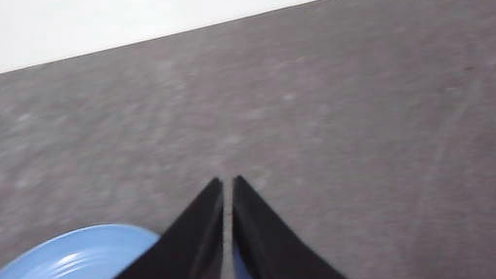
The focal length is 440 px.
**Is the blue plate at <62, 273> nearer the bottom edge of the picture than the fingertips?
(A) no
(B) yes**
(B)

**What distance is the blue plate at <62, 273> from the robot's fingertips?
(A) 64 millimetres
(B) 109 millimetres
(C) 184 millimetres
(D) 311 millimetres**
(D)

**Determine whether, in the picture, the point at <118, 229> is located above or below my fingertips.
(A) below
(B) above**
(A)

